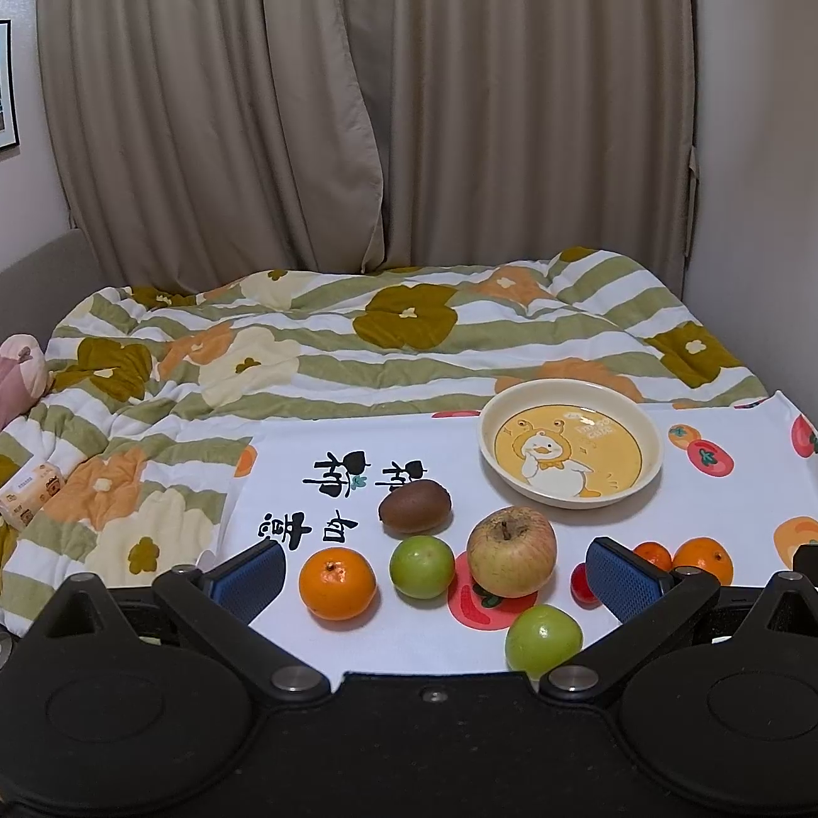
From the camera's viewpoint, the closer of the flowered striped quilt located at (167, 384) and the apple located at (513, 546) is the apple.
Measured across, the green fruit located at (422, 564) comes to 50mm.
Side to side, the width of the apple located at (513, 546) is about 69mm.
